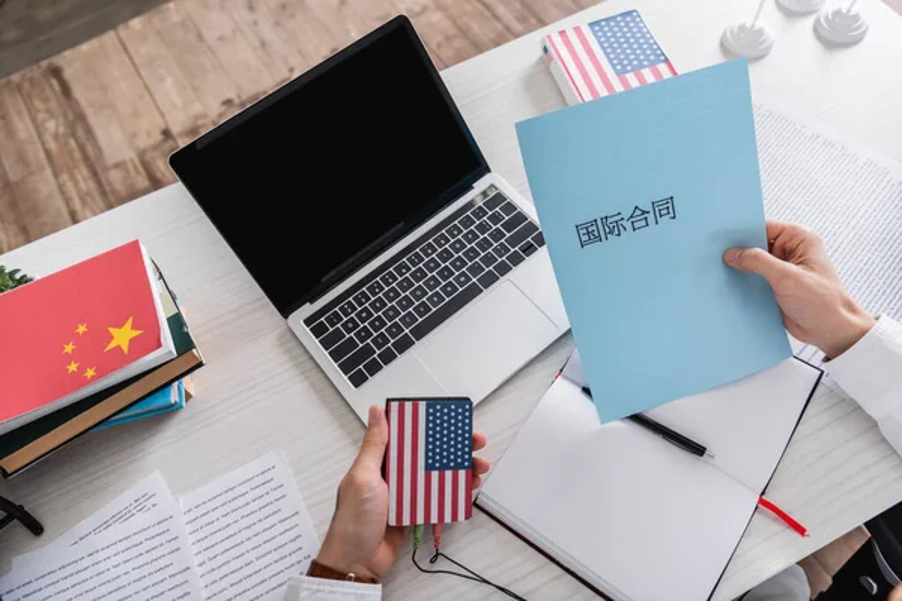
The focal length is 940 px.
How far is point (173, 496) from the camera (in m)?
0.947
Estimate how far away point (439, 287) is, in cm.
100.2
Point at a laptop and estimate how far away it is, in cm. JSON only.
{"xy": [381, 226], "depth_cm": 101.1}
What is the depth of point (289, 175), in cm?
93.5
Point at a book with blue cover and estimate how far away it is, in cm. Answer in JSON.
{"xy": [656, 236], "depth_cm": 86.0}
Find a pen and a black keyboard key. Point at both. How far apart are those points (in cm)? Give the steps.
Pen: pixel (663, 431), depth ≈ 90.9 cm
Black keyboard key: pixel (445, 311), depth ≈ 99.1 cm
Gap across the image ≈ 24.2 cm
Depth gap = 99.1 - 90.9 = 8.2 cm
Distance = √(gap across the image² + depth gap²) = √(24.2² + 8.2²) = 25.6 cm
